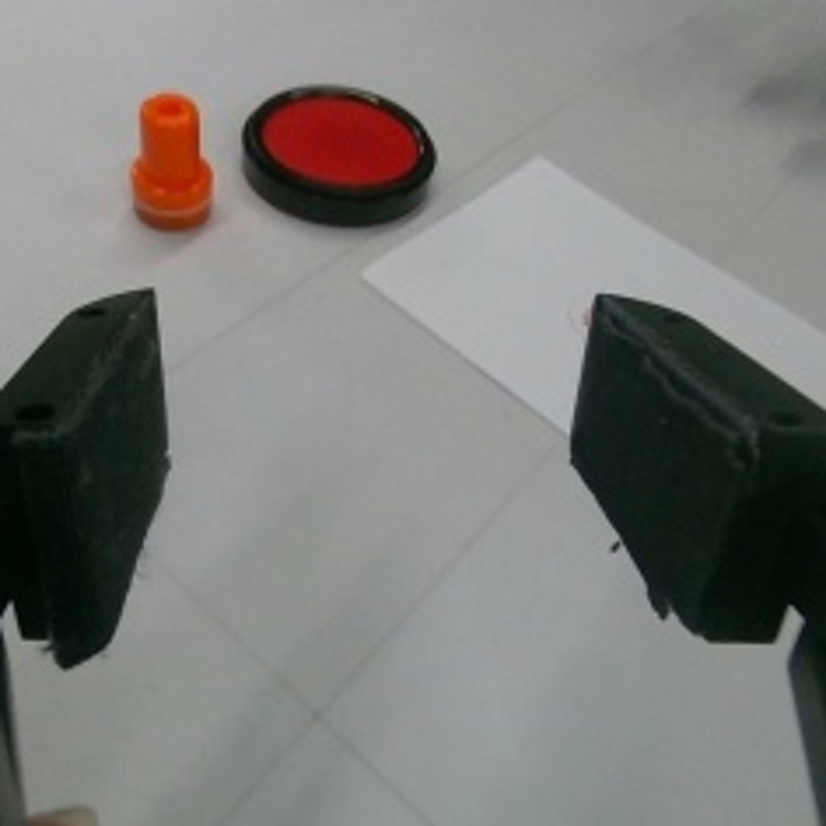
Q: Need to know how long the glossy orange spool is before moving on. Report lengths in inches.
A: 1.6
Q: What depth does the camera see the paper at (inches)?
A: 9.9
Q: Estimate the glossy orange spool's real width, not how big it looks in the image. Report lengths in inches.
A: 0.9
